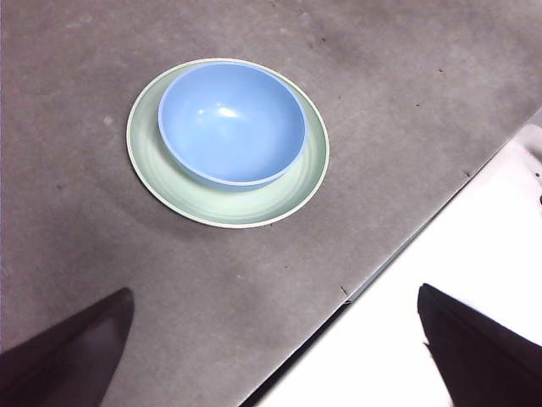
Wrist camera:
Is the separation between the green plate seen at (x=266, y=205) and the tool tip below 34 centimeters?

yep

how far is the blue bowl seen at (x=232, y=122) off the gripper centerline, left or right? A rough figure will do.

To line the gripper up with the blue bowl, it needs to move 5 centimeters left.

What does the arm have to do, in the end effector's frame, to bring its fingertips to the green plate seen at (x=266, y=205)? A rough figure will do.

The fingertips will meet the green plate seen at (x=266, y=205) after a gripper-frame move of 1 centimeter left, 6 centimeters down and 24 centimeters forward.

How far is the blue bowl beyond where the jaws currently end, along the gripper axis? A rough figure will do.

The gripper's remaining advance to be level with the blue bowl is 31 centimeters.

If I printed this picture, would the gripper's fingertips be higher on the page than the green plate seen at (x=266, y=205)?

Nope.

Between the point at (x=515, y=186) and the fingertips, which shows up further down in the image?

In the image, the fingertips appear further down.

